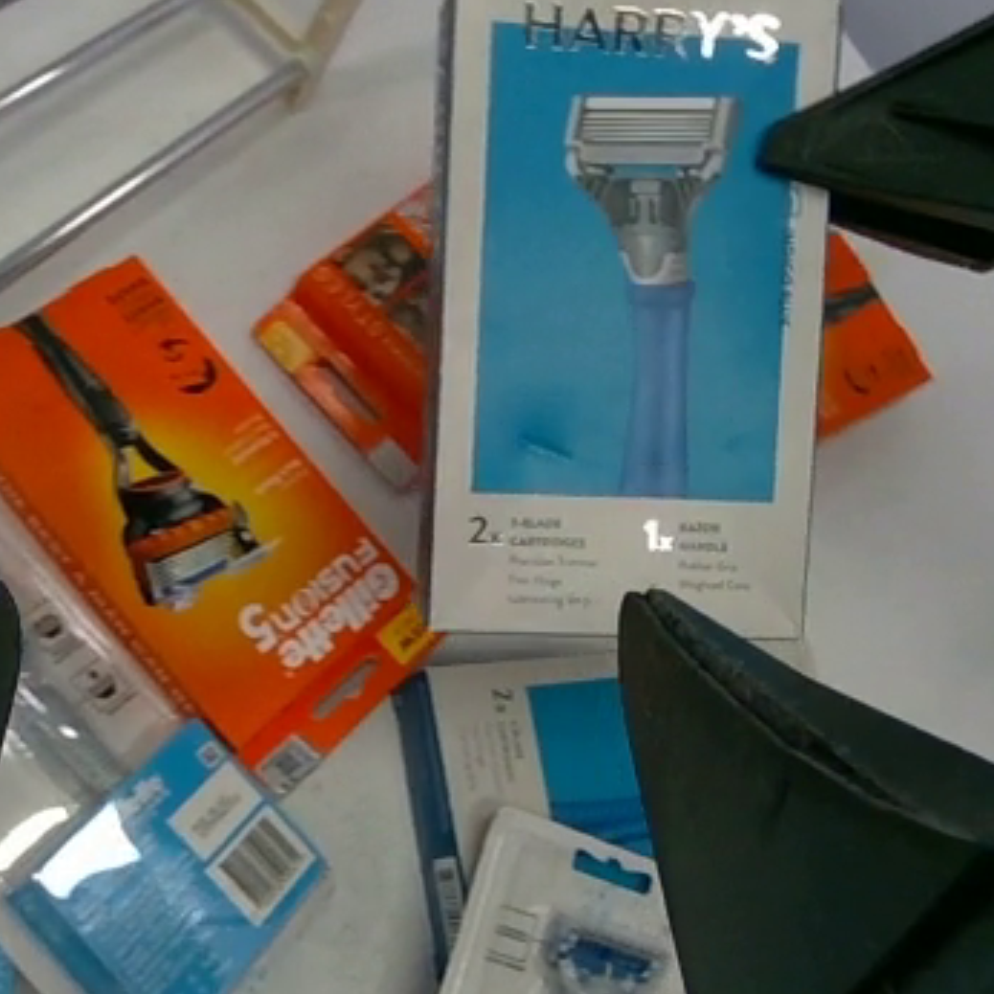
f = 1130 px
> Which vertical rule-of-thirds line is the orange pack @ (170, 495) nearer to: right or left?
Left.
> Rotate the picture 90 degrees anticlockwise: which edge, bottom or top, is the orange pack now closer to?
Bottom.
